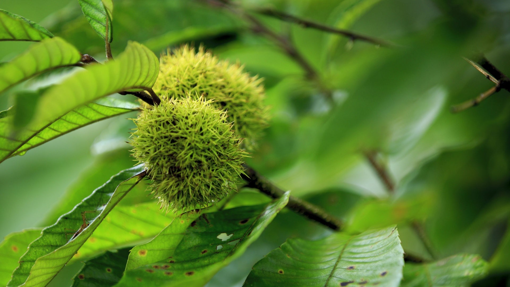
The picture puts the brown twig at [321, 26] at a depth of 292 mm.
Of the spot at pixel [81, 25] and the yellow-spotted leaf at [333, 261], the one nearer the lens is the yellow-spotted leaf at [333, 261].
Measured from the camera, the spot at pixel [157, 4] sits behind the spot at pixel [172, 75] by 112 mm.
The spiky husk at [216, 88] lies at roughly 238 mm from the camera.
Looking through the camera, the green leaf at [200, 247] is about 210 mm away.
